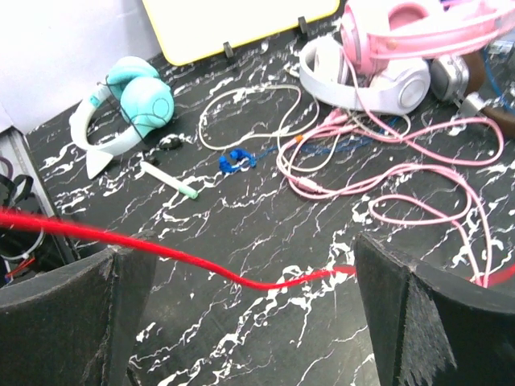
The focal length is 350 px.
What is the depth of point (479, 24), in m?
0.361
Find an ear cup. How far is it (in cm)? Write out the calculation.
Location: (147, 102)
Edges: (129, 84), (166, 123)
Apparent size = √((166 − 129)² + (123 − 84)²) = 54 px
True size ≈ 8.2 cm
Distance = focal length × true size ÷ apparent size = 350 × 8.2 ÷ 54 = 53.1 cm
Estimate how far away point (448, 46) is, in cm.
37.4
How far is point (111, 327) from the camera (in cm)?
10.5
